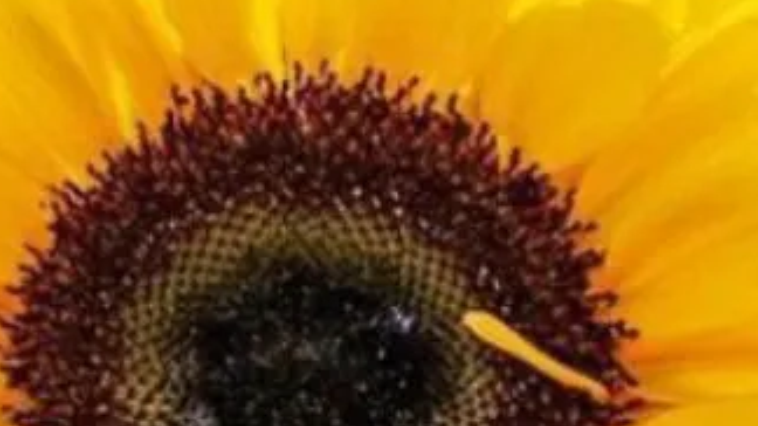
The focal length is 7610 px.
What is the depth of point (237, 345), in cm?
124.0
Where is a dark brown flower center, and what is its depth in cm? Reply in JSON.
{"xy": [309, 380], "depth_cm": 123.0}
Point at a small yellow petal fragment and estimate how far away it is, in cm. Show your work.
Location: (532, 354)
Edge pixels: (464, 314), (609, 399)
Size in pixels = √((609 - 464)² + (399 - 314)²) = 168 px
Real size ≈ 2.6 cm
Distance = focal length · real size / size in pixels = 7610 · 2.6 / 168 = 117.8 cm
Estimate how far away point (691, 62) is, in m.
1.158
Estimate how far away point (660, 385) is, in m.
1.203
